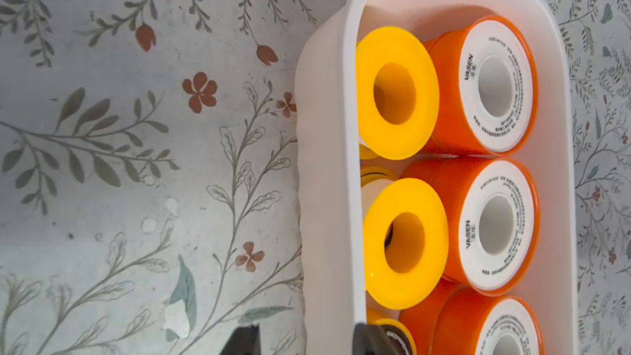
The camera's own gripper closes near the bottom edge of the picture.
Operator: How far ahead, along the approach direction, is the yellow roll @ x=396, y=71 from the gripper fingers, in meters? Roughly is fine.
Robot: Approximately 0.10 m.
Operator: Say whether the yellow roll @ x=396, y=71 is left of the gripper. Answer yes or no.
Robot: no
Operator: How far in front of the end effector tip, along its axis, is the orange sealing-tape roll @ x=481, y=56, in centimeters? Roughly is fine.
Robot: Roughly 12 cm ahead of the tips.
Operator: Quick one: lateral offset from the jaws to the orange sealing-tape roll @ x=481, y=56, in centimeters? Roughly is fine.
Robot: Just about 9 cm right.
